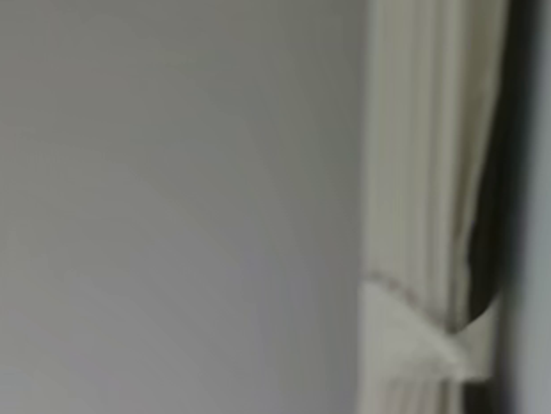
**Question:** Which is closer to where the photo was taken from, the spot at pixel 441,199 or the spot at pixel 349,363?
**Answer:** The closer one is the spot at pixel 441,199.

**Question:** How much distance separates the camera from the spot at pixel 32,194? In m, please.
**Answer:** I'd say 1.43 m.

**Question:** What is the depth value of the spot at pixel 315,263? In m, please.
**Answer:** It's 1.45 m away.

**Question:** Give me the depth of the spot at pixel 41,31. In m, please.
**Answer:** 1.41 m from the camera.

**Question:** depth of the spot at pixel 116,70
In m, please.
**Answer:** 1.42 m or so.

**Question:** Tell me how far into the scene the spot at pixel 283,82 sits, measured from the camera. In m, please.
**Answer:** Estimated at 1.42 m.

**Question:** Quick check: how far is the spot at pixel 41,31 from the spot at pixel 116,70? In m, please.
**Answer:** Looks like 0.10 m.

